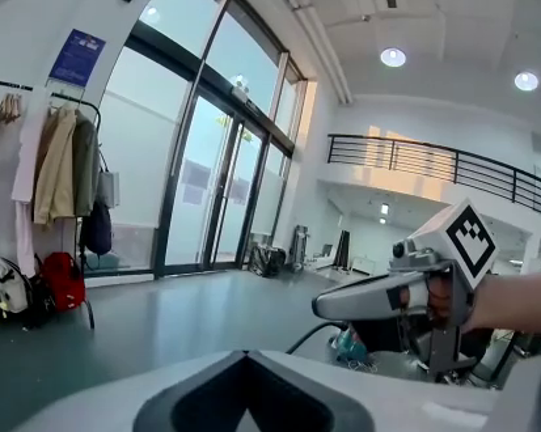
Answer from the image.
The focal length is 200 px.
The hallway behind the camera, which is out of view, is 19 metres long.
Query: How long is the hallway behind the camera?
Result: The hallway is 19 metres long.
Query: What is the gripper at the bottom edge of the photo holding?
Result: Nothing that can be seen.
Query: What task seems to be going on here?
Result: Someone seems to be operating a hand-held gripper device with a patterned marker on it.
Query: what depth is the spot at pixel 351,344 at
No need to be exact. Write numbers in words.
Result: one hundred thirty-two centimetres
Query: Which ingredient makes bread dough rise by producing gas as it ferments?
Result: Yeast.
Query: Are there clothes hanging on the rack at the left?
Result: Yes, there are.
